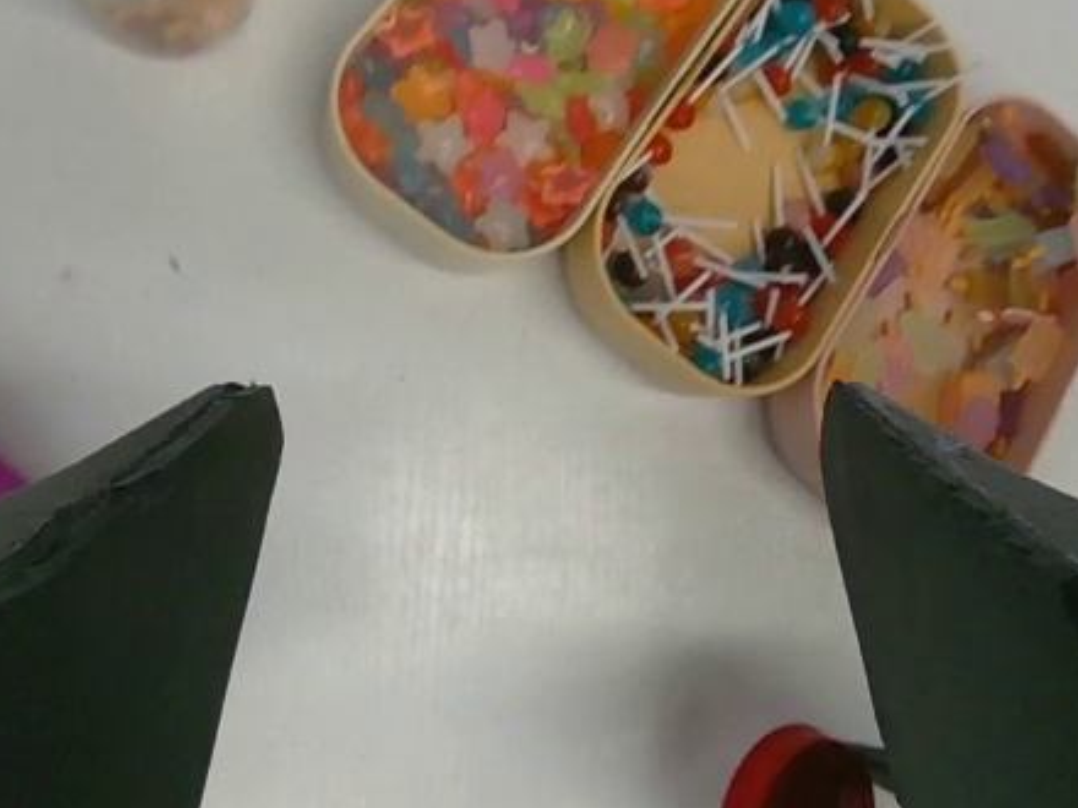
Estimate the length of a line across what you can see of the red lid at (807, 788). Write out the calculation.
Real size: about 4.9 cm
Opposite edges: (728, 788), (873, 788)
Apparent size = 873 - 728 = 145 px
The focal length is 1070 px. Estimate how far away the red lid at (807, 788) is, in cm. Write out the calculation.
Depth = focal length * real size / apparent size = 1070 * 4.9 / 145 = 36.2 cm
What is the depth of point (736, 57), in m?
0.43
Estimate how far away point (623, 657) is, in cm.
39.8
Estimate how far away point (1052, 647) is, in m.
0.08
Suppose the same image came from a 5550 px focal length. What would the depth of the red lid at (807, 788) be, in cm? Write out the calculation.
Depth = focal length * real size / apparent size = 5550 * 4.9 / 145 = 187.6 cm
